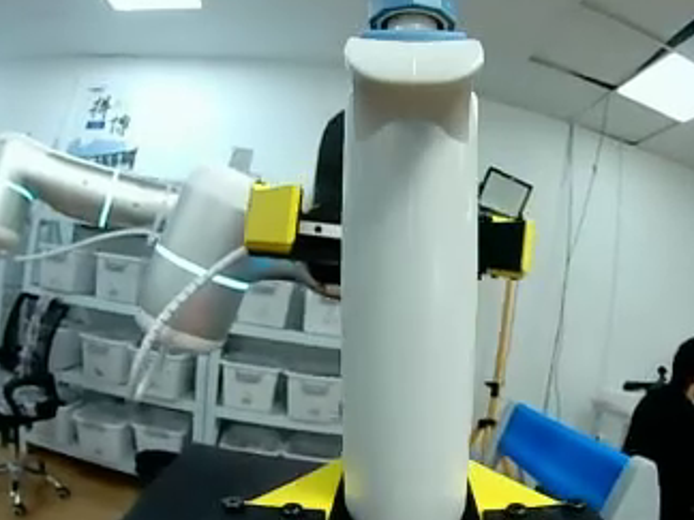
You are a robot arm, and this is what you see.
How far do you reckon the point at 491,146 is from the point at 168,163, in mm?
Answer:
2079
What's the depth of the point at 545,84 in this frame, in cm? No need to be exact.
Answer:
248
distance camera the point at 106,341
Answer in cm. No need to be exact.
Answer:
202
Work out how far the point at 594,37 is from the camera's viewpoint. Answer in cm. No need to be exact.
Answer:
186
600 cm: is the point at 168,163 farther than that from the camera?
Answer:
No.
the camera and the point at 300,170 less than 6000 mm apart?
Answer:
Yes.
